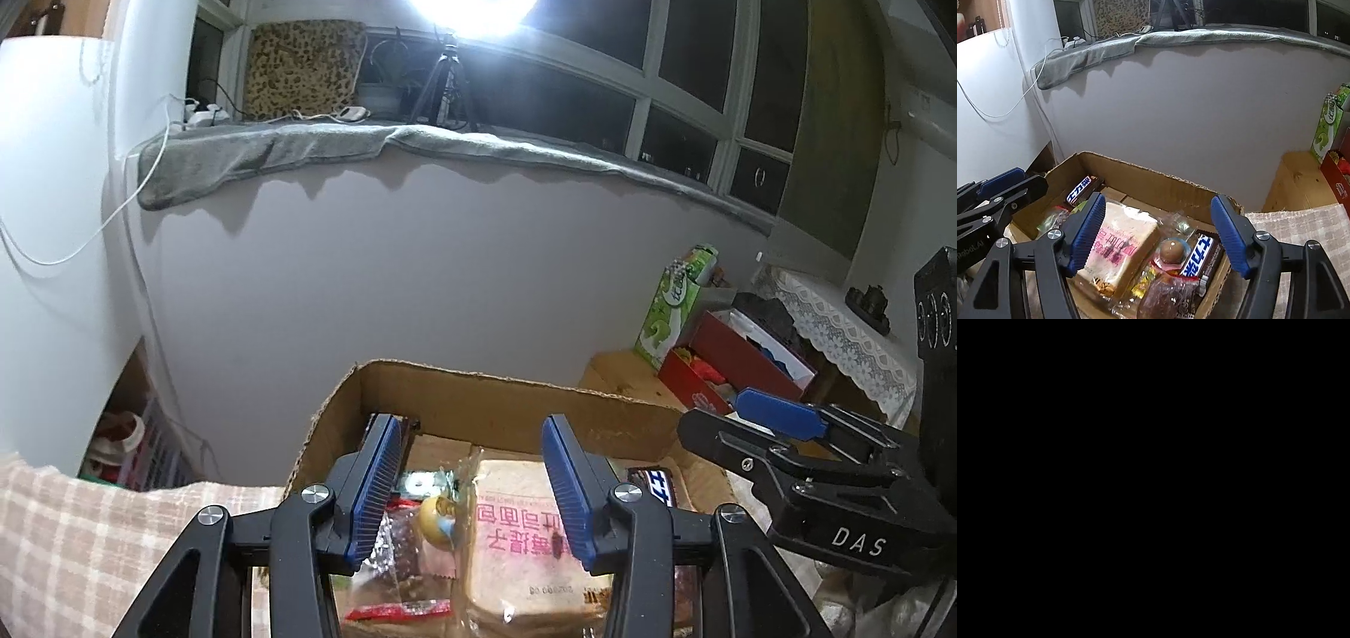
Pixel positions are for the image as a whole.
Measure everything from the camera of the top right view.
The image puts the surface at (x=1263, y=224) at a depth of 8.4 inches.
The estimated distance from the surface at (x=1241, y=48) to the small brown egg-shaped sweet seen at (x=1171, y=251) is 21.0 inches.
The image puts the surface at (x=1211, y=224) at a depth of 8.8 inches.
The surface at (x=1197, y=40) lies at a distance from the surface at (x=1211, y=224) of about 18.3 inches.
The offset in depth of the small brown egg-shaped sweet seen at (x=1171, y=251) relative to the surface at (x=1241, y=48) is -9.8 inches.
